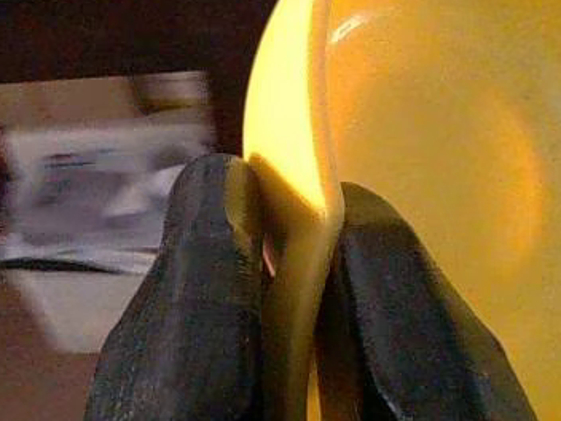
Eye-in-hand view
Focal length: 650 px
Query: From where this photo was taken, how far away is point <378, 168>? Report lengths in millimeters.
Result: Approximately 147 millimeters
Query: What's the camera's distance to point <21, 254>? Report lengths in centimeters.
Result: Approximately 86.3 centimeters
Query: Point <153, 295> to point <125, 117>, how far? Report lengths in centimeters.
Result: Approximately 97.5 centimeters
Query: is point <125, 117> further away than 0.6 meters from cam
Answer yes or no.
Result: Yes
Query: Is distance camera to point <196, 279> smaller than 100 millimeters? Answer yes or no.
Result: Yes
